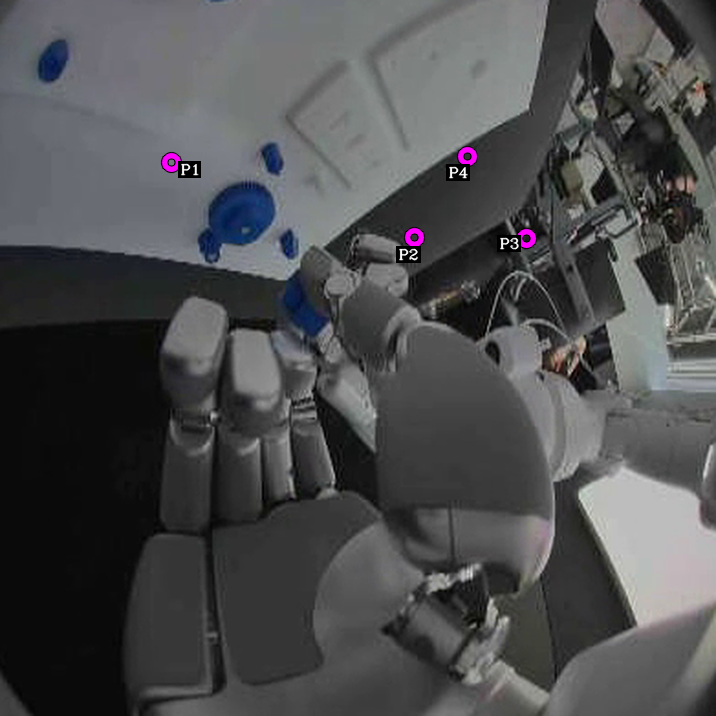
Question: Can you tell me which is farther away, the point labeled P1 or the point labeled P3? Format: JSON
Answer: {"result": "point labeled P3"}

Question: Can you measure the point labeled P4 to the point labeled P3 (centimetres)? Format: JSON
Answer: {"result_cm": 141.4}

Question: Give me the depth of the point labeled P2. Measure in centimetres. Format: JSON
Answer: {"result_cm": 45.3}

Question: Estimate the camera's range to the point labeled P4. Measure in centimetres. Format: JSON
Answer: {"result_cm": 26.4}

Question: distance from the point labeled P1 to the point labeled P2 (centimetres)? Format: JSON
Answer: {"result_cm": 42.0}

